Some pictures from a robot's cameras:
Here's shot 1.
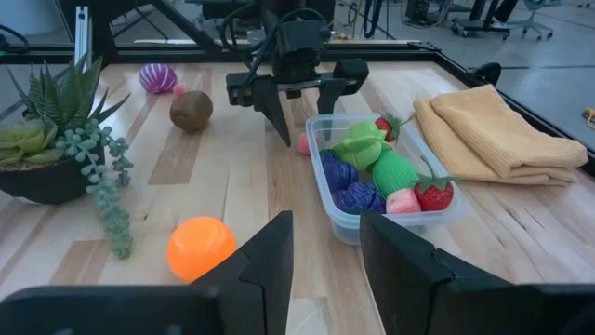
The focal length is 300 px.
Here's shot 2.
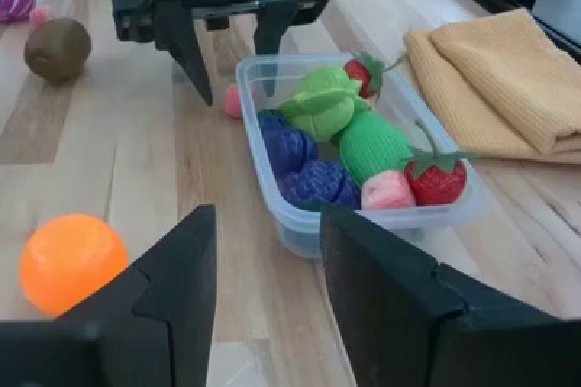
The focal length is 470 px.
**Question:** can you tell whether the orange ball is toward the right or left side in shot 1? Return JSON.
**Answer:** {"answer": "left"}

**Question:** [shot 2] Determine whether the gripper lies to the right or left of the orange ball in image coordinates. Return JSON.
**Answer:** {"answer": "right"}

